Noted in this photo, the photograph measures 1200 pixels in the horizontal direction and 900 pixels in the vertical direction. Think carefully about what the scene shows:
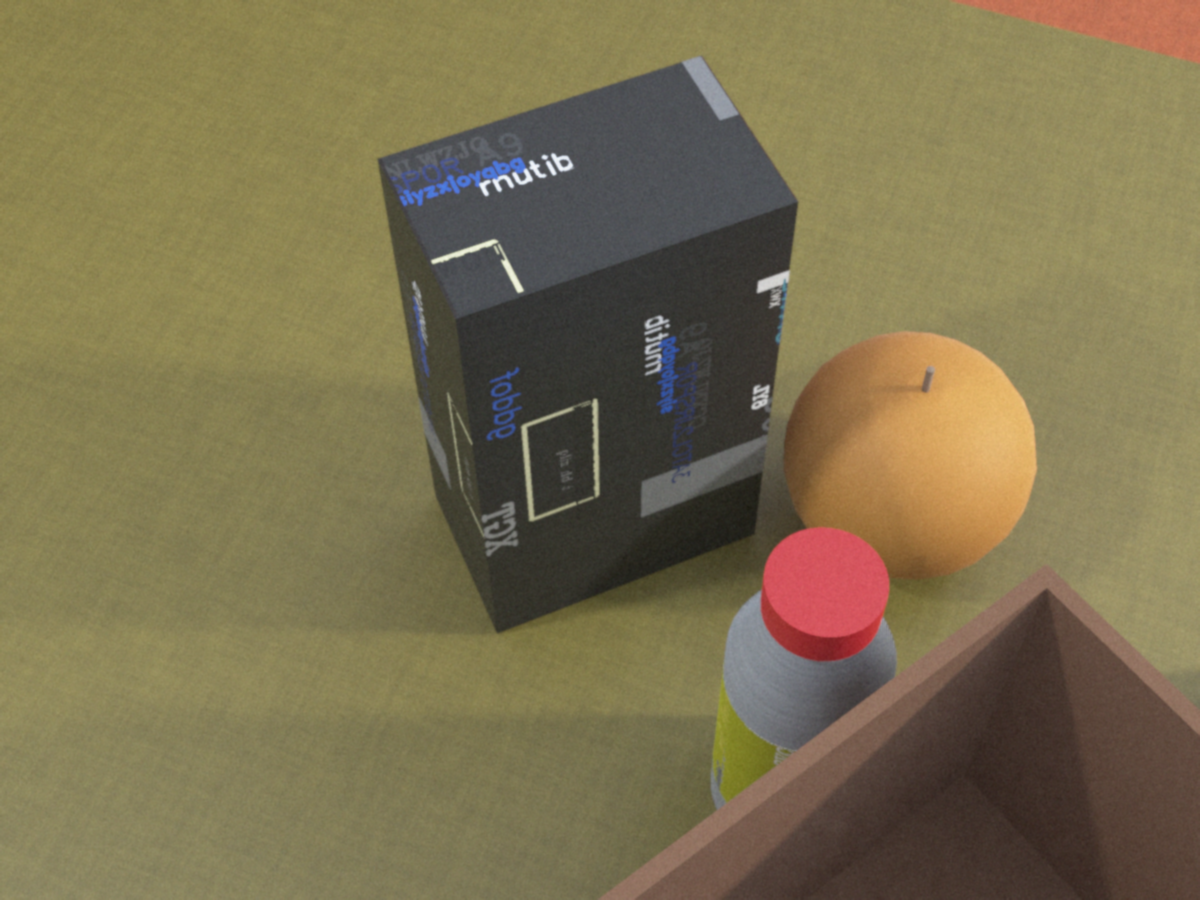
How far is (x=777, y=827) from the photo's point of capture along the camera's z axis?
1.335 ft

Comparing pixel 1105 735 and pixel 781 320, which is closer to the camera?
pixel 1105 735

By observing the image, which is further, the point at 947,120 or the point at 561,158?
the point at 947,120

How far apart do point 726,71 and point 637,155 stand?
263 millimetres

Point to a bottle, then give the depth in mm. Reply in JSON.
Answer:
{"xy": [800, 654], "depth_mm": 408}

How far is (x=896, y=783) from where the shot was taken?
45.7 cm

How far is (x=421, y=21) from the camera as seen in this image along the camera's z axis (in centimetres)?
69.5

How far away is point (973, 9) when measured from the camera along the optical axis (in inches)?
27.40

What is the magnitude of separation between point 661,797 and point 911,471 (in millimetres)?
123

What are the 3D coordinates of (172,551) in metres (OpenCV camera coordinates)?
(-0.141, 0.034, 0.558)

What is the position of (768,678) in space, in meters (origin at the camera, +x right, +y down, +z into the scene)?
(0.042, 0.057, 0.421)

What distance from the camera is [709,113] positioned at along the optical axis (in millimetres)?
437

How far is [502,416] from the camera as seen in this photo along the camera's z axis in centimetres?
44.3

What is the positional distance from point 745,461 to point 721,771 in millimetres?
95

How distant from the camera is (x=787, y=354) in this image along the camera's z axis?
60.0 centimetres

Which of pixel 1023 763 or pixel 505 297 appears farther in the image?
pixel 1023 763

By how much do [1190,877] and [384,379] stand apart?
1.020 ft

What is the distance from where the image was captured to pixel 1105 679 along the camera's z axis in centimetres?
41.1
